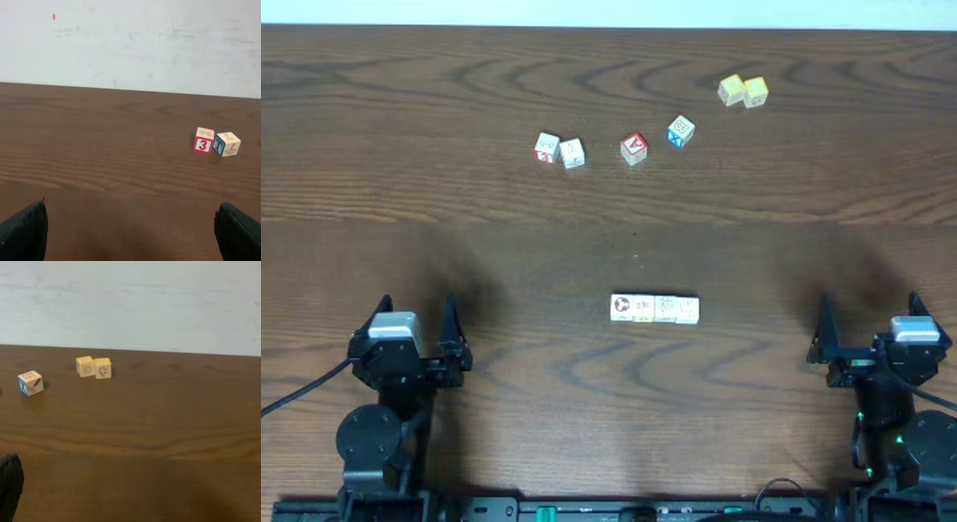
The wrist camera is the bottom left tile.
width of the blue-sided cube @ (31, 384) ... 0.039 m
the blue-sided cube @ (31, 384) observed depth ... 0.412 m
